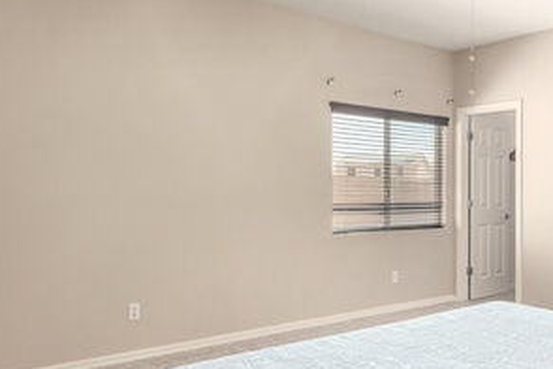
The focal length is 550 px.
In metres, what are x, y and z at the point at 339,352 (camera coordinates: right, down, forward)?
(0.21, 0.53, 1.72)

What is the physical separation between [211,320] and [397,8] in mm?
2876

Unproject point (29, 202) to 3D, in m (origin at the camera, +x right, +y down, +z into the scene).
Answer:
(-1.45, 0.11, 3.75)

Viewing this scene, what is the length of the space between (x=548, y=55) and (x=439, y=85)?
1187mm

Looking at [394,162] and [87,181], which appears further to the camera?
[394,162]

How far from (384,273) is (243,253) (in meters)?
1.48

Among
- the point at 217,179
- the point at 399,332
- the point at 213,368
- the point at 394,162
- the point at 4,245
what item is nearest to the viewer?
the point at 213,368

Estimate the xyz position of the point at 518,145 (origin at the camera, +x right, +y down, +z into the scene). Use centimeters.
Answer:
(235, -38, 495)

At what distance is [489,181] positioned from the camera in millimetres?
5702

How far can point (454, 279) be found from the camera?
5.60 m

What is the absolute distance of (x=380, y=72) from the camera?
5.15 meters

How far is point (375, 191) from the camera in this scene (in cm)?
514

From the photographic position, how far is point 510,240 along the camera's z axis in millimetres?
5969

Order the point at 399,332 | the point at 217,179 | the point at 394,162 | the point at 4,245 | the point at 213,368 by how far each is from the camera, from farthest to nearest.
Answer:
the point at 394,162
the point at 217,179
the point at 4,245
the point at 399,332
the point at 213,368

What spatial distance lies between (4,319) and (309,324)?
84.3 inches

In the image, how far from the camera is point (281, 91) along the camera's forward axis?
4.62m

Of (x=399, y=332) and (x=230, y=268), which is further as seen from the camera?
(x=230, y=268)

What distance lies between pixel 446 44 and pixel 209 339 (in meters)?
3.59

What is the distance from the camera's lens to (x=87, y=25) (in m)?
3.92

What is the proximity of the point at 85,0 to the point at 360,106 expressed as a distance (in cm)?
230

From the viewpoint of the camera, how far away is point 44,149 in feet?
12.5

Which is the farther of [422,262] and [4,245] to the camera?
[422,262]

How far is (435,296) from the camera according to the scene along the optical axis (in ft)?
17.9
